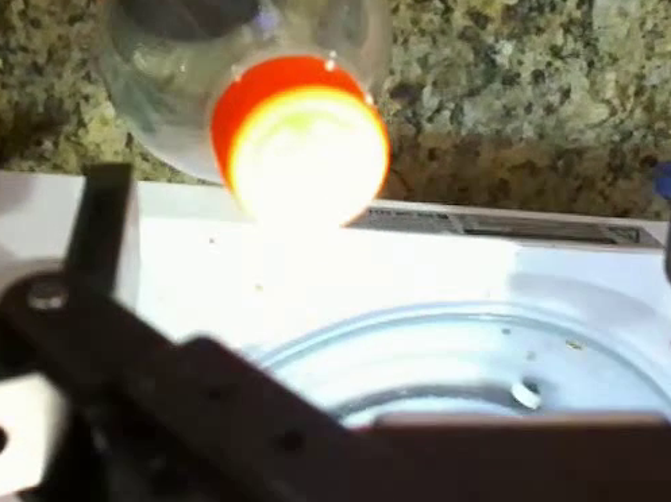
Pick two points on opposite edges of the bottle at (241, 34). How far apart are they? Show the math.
Actual span ≈ 6.8 cm
Edge pixels: (100, 34), (388, 34)
Span in the image = 388 − 100 = 288 px
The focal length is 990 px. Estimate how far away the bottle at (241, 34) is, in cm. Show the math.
Depth = focal length × actual span / span in the image = 990 × 6.8 / 288 = 23.4 cm
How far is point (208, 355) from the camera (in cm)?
9.7
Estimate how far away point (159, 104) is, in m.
0.223
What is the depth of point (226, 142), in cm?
17.5
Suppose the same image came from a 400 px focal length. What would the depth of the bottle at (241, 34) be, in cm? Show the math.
Depth = focal length × actual span / span in the image = 400 × 6.8 / 288 = 9.4 cm
